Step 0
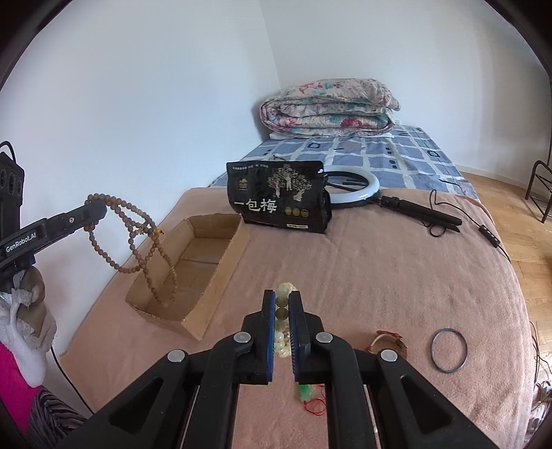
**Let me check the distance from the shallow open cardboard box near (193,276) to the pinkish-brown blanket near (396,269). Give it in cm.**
approximately 39.0 centimetres

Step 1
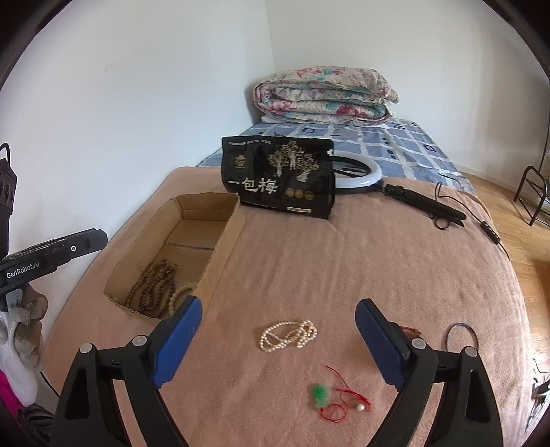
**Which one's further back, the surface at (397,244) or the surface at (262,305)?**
the surface at (397,244)

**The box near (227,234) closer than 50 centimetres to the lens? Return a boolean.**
true

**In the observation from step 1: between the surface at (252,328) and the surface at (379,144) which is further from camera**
the surface at (379,144)

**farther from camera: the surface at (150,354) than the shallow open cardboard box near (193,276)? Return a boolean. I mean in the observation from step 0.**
false

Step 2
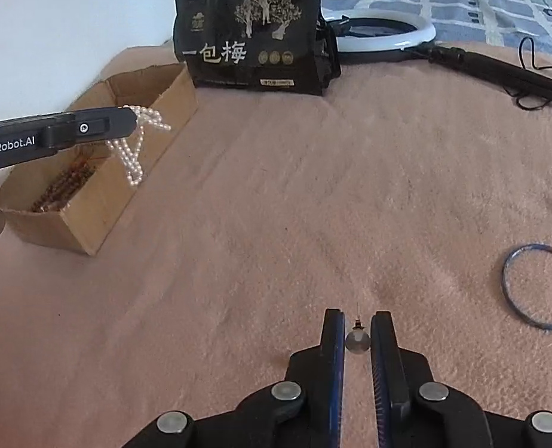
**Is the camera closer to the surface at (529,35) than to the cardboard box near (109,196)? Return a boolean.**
false

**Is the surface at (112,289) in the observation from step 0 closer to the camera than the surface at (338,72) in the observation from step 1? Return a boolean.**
true

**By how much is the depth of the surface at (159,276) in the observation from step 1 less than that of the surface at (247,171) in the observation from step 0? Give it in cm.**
13.4 centimetres

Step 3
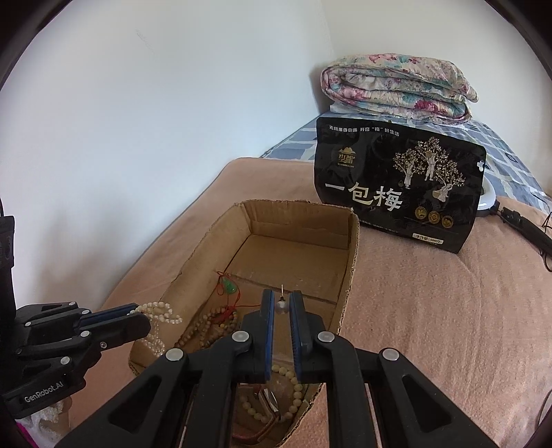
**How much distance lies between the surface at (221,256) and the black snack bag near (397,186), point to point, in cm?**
approximately 24.9 centimetres

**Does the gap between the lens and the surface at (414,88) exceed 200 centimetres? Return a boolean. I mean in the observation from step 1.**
false

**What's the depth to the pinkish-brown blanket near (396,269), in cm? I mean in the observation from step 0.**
approximately 32.8 centimetres

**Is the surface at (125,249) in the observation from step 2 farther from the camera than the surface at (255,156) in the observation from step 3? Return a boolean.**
false

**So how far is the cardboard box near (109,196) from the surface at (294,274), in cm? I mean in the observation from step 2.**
approximately 19.7 centimetres

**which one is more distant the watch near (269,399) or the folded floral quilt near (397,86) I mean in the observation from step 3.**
the folded floral quilt

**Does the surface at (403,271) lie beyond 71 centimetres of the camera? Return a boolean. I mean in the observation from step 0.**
false

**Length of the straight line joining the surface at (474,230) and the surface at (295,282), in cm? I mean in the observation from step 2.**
approximately 14.0 centimetres

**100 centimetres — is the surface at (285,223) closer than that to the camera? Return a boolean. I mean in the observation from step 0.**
true

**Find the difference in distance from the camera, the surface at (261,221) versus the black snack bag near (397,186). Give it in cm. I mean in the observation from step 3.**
approximately 6.9 centimetres

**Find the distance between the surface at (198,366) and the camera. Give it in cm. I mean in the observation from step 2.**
approximately 22.9 centimetres

